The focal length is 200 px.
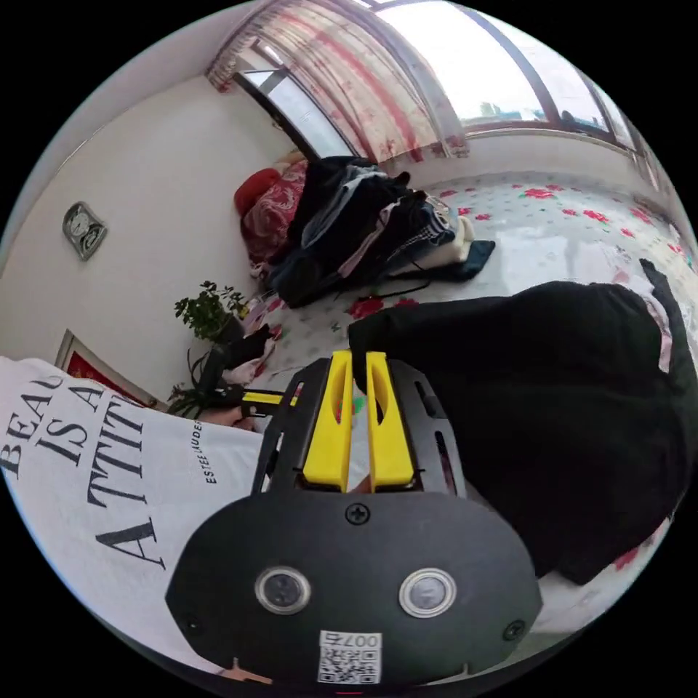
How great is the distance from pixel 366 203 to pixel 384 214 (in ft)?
0.231

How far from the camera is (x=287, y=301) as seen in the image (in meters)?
1.163

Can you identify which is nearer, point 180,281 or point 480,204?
point 480,204

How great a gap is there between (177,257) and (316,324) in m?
1.488

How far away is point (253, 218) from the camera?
142.6 cm

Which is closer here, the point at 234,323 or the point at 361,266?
the point at 361,266

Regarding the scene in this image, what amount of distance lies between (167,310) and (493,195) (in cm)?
259.9

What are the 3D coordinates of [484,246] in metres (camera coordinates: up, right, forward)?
(0.454, 0.561, 0.665)

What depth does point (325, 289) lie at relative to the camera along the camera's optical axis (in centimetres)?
109.7

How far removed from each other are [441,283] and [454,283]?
0.165 feet

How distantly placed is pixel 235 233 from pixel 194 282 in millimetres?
613

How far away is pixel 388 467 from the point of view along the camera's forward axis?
6.1cm

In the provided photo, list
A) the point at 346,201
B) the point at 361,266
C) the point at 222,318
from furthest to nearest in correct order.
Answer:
1. the point at 222,318
2. the point at 361,266
3. the point at 346,201

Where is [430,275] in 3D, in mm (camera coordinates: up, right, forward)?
(326, 324, 744)

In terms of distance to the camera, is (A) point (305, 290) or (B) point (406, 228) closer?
(B) point (406, 228)

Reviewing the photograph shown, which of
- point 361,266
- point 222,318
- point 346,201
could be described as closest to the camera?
point 346,201

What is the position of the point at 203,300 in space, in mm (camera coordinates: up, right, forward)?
(394, -1024, 1194)

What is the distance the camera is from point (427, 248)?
2.127ft

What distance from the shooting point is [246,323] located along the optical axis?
1.464 metres

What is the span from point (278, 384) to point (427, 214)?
881 millimetres

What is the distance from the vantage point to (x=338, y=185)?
21.32 inches

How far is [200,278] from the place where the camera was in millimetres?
1436

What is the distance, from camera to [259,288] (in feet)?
5.785
